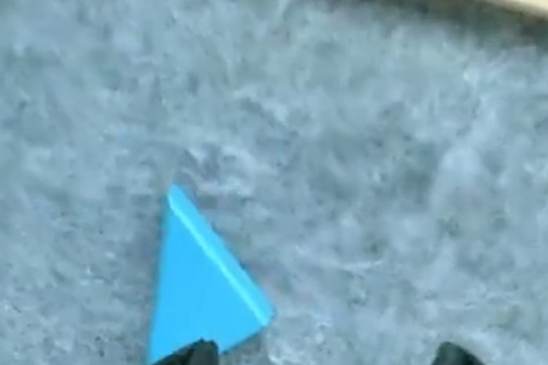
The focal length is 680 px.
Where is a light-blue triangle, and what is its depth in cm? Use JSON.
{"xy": [209, 300], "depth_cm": 13.9}
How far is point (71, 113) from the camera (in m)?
0.141
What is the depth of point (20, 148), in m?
0.144
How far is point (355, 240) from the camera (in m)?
0.140
